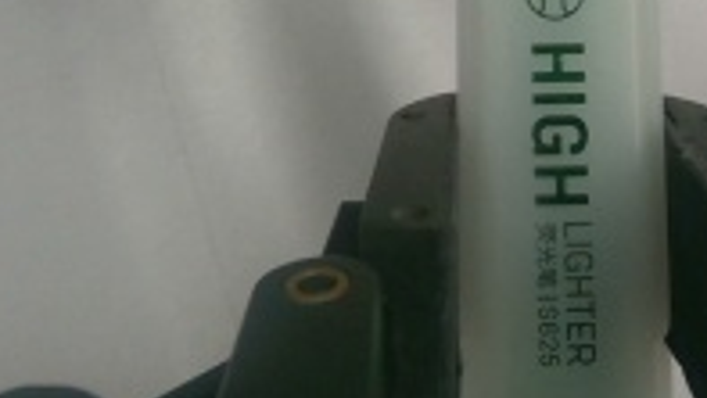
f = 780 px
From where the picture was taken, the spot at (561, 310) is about 2.9 inches away.
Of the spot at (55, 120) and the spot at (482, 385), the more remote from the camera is the spot at (55, 120).
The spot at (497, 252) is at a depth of 3.0 inches.
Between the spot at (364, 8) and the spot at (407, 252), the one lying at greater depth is the spot at (364, 8).
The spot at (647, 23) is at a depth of 2.9 inches.
